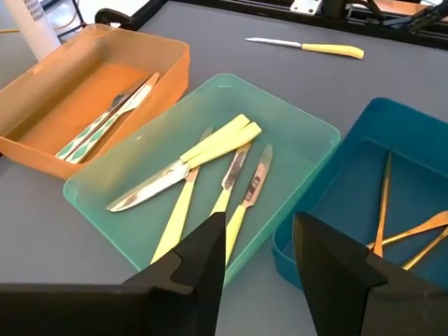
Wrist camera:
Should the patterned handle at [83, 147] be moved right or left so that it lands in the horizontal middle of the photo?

right

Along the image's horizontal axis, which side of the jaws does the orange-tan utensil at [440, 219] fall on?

right

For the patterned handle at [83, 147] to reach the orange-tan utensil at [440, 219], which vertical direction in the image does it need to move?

down

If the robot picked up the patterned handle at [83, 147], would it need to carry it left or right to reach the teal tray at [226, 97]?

right

